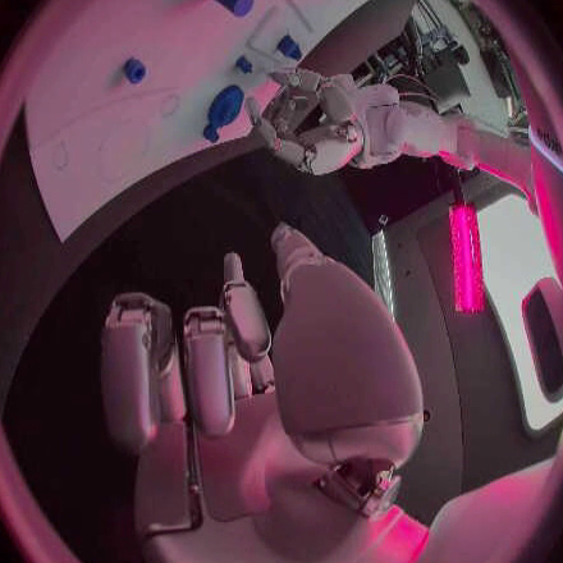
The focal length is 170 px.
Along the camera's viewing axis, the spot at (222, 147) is 357 millimeters out.
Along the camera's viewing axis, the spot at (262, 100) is 261 millimeters out.
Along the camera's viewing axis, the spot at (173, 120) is 144 millimeters out.
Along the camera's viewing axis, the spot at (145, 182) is 201 millimeters out.
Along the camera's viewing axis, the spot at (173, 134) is 162 millimeters out.
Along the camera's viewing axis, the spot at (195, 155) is 294 millimeters out.
